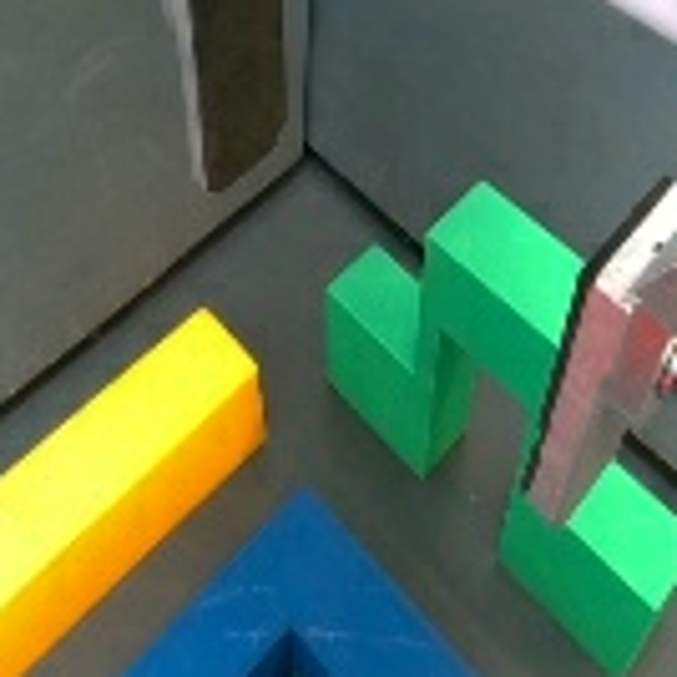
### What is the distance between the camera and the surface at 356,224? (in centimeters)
About 42.1 centimeters

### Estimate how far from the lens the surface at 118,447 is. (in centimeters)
About 30.0 centimeters

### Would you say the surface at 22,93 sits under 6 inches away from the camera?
Nope

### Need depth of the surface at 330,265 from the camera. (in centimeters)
About 40.6 centimeters

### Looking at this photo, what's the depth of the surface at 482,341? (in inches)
About 10.7 inches

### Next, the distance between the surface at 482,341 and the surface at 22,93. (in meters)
About 0.222 meters

